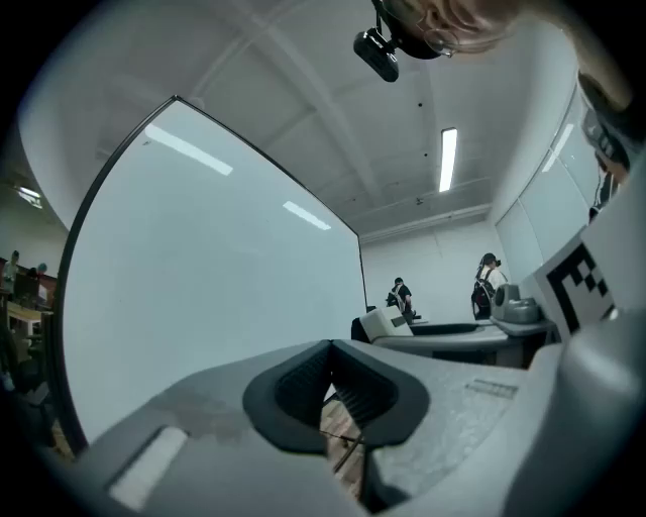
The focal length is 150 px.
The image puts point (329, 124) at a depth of 6.7 feet.
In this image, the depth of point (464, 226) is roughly 10.5 feet.
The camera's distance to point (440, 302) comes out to 10.4 feet.
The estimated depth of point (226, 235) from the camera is 1.2 feet.
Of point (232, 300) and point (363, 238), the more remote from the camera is point (363, 238).
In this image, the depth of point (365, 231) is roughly 14.6 feet.
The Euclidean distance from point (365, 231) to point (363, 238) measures 0.7 feet.
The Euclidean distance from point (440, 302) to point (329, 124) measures 14.6 feet.
